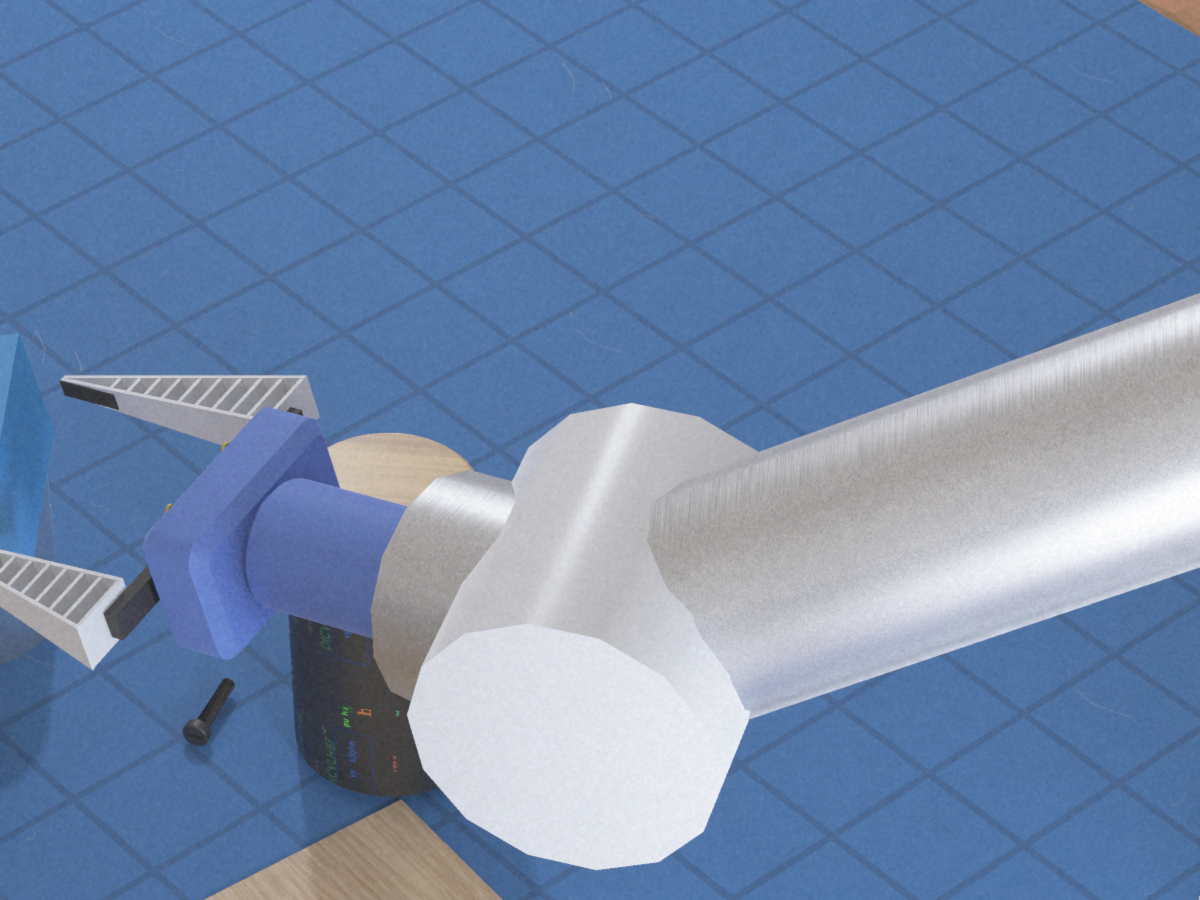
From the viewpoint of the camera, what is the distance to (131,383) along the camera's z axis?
1705mm

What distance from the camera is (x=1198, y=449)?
1.435m

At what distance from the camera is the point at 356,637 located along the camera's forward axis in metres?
1.831

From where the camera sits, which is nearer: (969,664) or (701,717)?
(701,717)

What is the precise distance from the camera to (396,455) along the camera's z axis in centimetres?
184.9

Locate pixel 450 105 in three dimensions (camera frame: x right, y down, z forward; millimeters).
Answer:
(-72, -166, 2257)

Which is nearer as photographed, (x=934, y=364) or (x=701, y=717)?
(x=701, y=717)

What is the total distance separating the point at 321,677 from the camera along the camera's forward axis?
185.6 centimetres

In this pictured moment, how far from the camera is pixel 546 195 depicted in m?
2.202

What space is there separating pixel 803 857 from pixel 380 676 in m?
0.185

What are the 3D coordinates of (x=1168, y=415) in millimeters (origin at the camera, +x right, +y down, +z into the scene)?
(174, -11, 1437)

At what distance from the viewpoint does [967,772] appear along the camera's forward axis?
6.256 feet

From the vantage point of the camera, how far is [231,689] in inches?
76.18

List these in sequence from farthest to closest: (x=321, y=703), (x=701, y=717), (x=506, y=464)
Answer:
(x=506, y=464) → (x=321, y=703) → (x=701, y=717)

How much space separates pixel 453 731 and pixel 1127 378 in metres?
0.249

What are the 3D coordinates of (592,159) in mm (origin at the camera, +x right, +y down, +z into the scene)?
(-4, -138, 2224)

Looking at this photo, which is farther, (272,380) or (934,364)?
(934,364)

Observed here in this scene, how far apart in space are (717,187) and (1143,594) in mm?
335

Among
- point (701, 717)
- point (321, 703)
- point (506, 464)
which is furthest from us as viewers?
point (506, 464)

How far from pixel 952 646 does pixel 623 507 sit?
0.116 m

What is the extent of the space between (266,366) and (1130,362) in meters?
0.726

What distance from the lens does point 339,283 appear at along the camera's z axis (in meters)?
2.151

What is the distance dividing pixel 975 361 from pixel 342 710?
394mm
